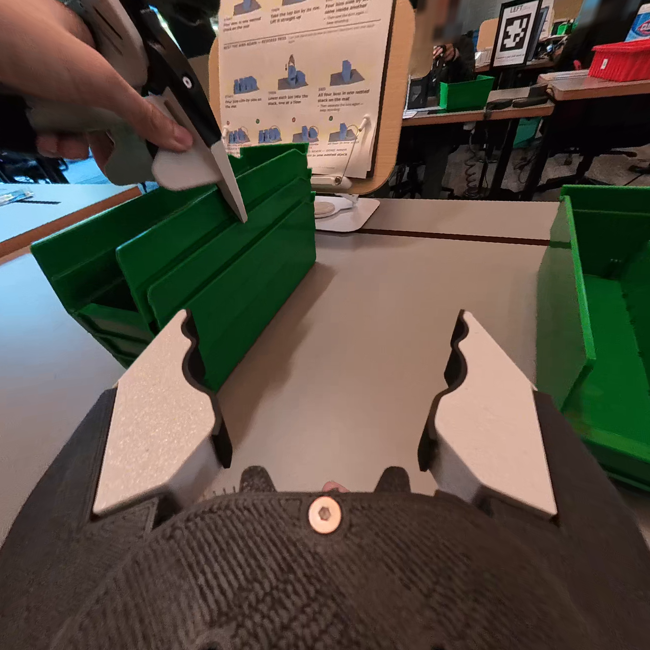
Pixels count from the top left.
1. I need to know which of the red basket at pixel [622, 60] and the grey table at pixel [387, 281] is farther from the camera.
red basket
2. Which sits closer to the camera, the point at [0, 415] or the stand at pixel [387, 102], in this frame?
point at [0, 415]
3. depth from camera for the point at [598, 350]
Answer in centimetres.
26.4
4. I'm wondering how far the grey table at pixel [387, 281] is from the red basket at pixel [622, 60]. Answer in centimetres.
163.2
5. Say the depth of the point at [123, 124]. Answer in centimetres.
21.4
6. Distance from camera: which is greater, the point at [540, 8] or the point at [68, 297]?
point at [540, 8]
